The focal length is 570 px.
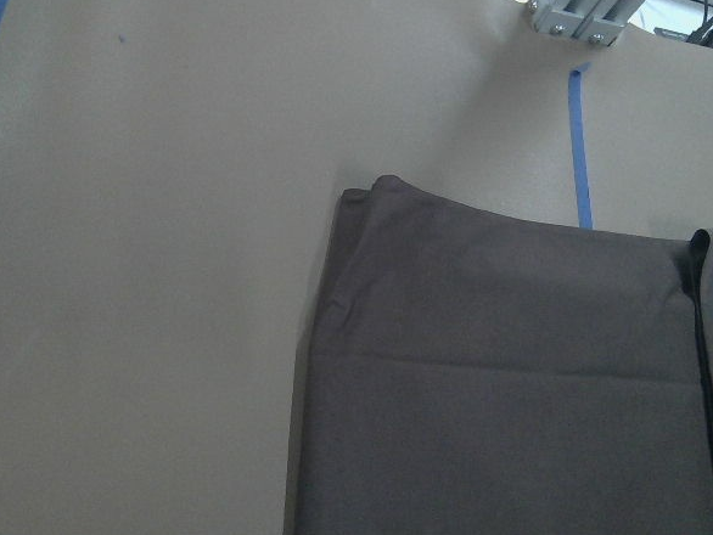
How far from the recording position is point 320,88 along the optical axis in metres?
0.38

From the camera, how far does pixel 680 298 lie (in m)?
0.38

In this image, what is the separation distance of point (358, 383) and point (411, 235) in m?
0.10

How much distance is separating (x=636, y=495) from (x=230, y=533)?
229 millimetres

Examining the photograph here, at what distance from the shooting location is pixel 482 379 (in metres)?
0.33

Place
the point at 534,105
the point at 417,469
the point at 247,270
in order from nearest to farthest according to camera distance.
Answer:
the point at 417,469, the point at 247,270, the point at 534,105

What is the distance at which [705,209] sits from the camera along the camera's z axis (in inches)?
16.34

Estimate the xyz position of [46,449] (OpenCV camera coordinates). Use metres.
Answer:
(-0.152, 0.089, 0.274)

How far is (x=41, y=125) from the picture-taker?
0.33 m

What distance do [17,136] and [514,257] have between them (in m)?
0.31

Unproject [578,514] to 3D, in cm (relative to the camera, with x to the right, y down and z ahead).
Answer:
(12.3, 13.8, 31.6)

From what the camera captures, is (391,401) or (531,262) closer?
(391,401)

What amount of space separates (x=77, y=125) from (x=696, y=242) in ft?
1.36

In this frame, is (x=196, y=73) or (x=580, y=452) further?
(x=196, y=73)

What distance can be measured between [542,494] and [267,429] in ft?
0.51

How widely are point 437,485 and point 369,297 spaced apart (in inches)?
4.35

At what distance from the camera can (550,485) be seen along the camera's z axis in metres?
0.32

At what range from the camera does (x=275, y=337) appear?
0.32 metres

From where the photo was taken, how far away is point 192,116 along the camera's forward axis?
355 millimetres

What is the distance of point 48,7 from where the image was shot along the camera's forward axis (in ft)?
1.18

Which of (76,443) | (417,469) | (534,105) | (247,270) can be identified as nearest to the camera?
(76,443)

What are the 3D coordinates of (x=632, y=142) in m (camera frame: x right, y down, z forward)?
(0.203, -0.092, 0.422)

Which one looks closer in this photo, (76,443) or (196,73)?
(76,443)
